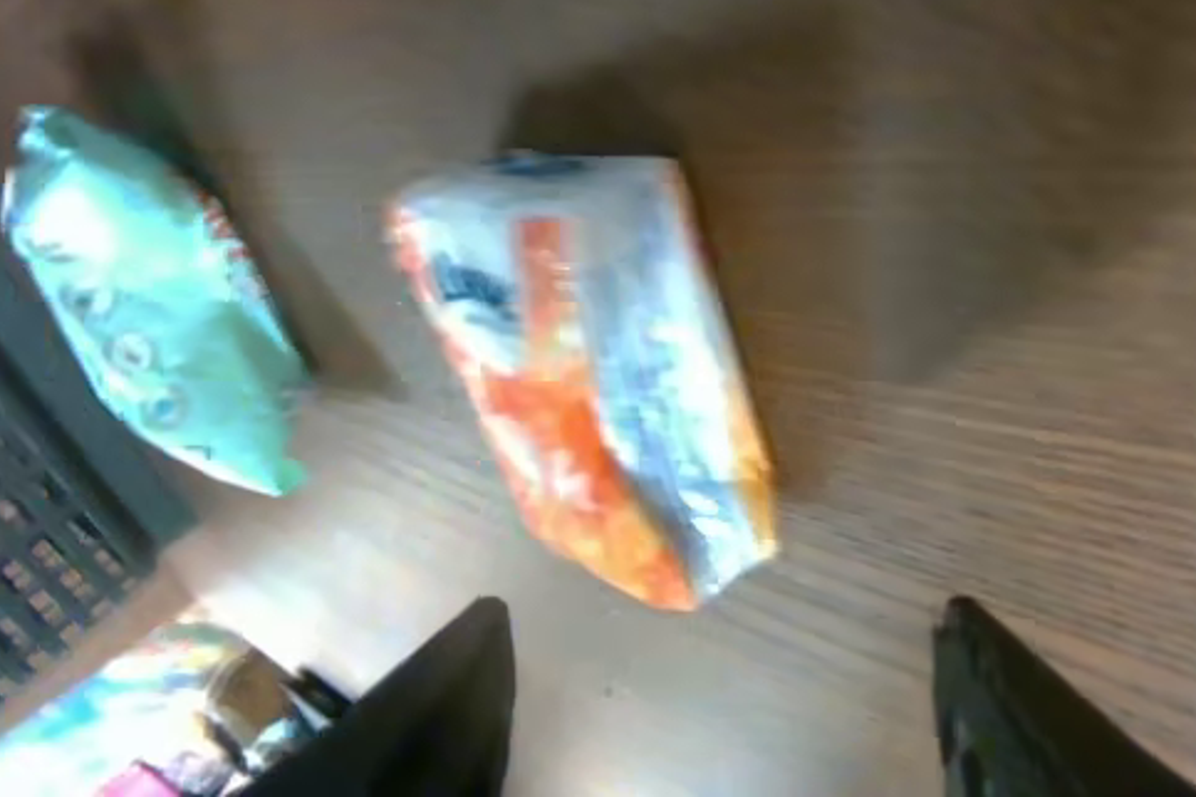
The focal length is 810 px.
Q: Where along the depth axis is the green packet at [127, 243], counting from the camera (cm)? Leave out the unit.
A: 21.1
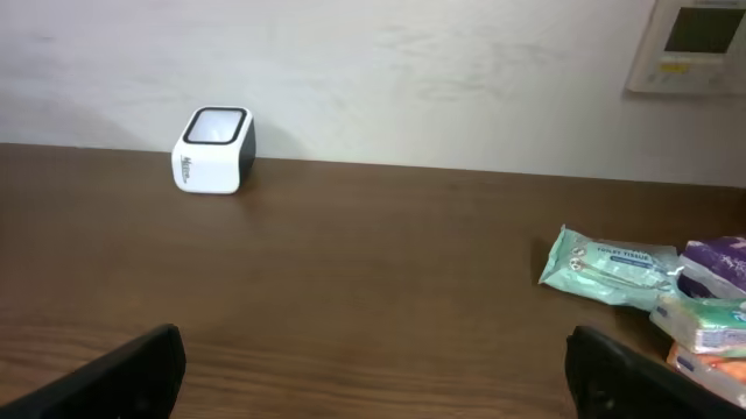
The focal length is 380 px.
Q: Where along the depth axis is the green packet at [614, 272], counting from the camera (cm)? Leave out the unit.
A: 34.4
